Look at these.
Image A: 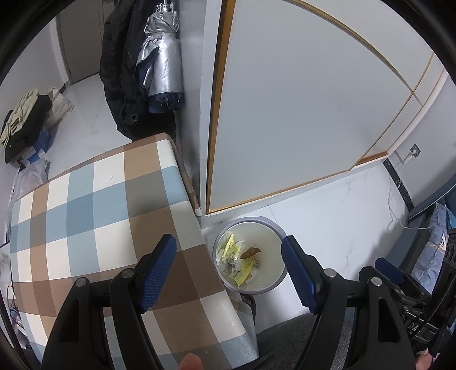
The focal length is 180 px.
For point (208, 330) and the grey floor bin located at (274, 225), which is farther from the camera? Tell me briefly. Looks like the grey floor bin located at (274, 225).
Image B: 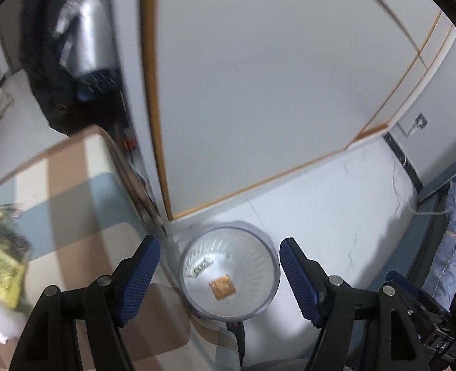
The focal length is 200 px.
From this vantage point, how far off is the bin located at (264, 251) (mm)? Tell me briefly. It's 416 mm away.
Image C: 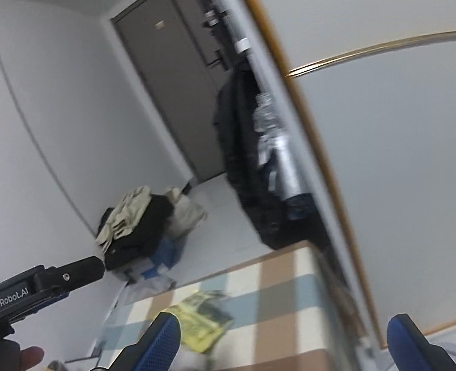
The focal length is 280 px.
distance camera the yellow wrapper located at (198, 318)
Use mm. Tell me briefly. 368 mm, roughly.
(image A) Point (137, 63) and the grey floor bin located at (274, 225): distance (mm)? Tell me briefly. The distance is about 477 mm.
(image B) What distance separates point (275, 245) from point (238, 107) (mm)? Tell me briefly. About 515 mm.
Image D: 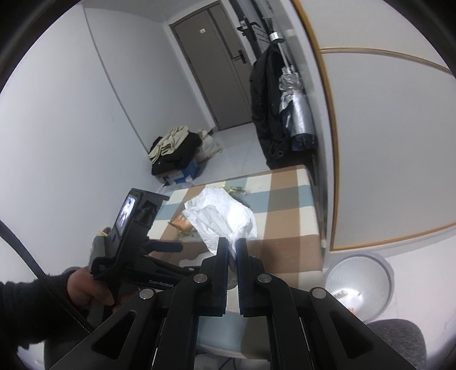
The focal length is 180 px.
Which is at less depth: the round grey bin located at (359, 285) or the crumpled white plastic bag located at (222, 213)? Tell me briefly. The crumpled white plastic bag sits closer.
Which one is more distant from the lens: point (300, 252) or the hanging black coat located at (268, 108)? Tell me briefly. It would be the hanging black coat located at (268, 108).
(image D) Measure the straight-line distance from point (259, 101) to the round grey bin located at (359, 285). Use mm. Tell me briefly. The distance is about 643 mm.
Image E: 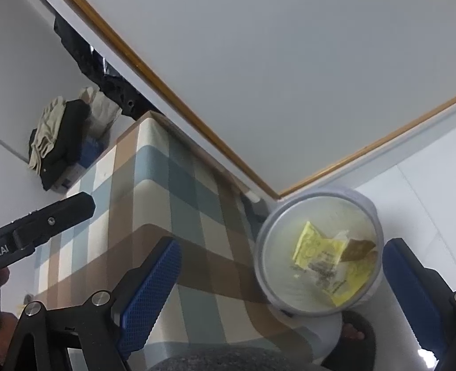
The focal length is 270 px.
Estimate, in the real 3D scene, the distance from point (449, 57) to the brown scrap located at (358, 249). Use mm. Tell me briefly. Around 419 mm.
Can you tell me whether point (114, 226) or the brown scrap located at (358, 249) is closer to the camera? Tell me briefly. Point (114, 226).
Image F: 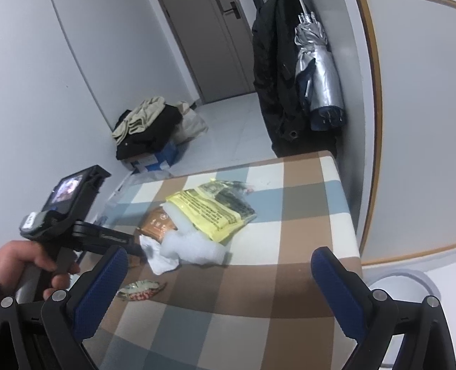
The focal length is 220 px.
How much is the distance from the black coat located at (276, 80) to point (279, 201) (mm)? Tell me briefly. approx 259 mm
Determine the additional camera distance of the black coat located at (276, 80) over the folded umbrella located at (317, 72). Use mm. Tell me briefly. 90 mm.
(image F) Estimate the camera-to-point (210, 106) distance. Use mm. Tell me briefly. It's about 2414 mm away.
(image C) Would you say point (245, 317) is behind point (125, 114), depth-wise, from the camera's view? No
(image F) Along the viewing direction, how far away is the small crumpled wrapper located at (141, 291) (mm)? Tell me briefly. Roughly 243 mm from the viewpoint.
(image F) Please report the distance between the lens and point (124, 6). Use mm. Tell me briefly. 1362 mm or so.
